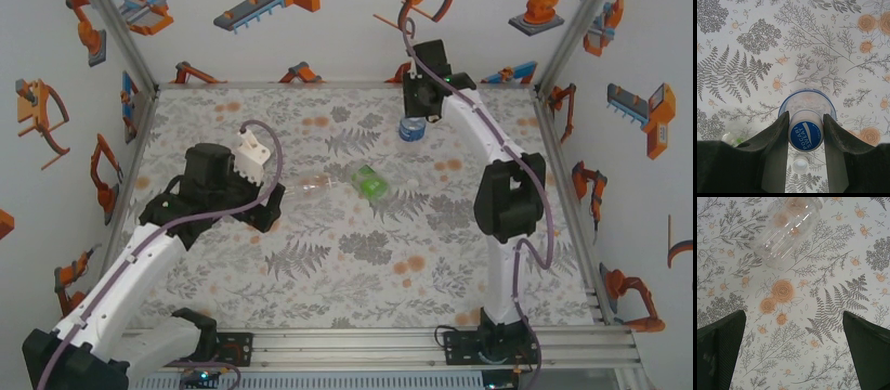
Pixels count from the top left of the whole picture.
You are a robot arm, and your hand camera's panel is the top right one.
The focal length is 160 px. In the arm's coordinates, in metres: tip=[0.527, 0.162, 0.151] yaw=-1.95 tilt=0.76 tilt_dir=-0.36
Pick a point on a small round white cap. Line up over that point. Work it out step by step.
Small round white cap: at (800, 164)
Where the gripper would land: (806, 116)
Gap right in the image ~ -0.016 m
Gap up in the image ~ -0.127 m
Image right, in the arm's axes = (cos(yaw), sin(yaw)) = (cos(-1.95), sin(-1.95)) = (-0.370, -0.929)
Image up, in the arm's axes = (-sin(yaw), cos(yaw)) = (0.929, -0.370)
Move = gap right * image right + gap up * image up = -0.016 * (-0.370, -0.929) + (-0.127) * (0.929, -0.370) = (-0.112, 0.062) m
New position = tip + move = (0.527, 0.162) + (-0.112, 0.062) = (0.415, 0.224) m
Distance to move = sqrt((-0.112)**2 + 0.062**2) = 0.128 m
Already lined up (within 0.02 m)? 0.128 >= 0.02, so no
